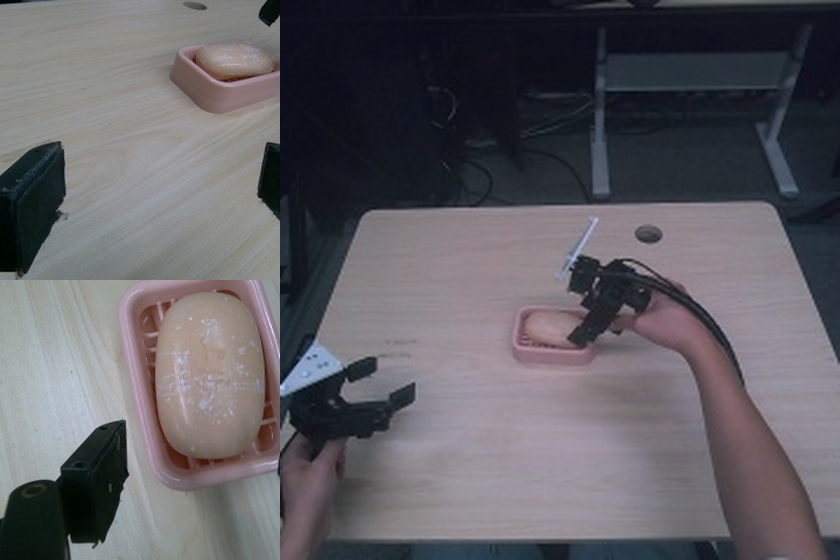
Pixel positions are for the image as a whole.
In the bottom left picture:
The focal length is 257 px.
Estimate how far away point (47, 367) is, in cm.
17.7
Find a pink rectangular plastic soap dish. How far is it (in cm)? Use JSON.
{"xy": [132, 354], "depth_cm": 14.2}
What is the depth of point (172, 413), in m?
0.13
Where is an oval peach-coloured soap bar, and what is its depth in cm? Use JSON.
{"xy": [209, 374], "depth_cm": 12.7}
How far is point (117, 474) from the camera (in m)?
0.08
